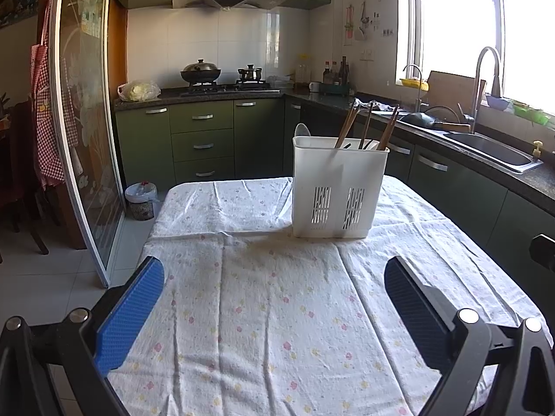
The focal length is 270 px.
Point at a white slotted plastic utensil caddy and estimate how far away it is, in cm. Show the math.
Location: (335, 184)
Endpoints: (292, 186), (380, 187)
Size in pixels = √((380 - 292)² + (187 - 186)²) = 88 px
True size ≈ 13.6 cm
Distance = focal length × true size / size in pixels = 270 × 13.6 / 88 = 41.7 cm
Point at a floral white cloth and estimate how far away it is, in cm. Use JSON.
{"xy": [267, 327], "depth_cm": 27.6}
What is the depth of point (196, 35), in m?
2.035
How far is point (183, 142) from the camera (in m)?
1.864
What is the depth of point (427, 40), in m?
1.348
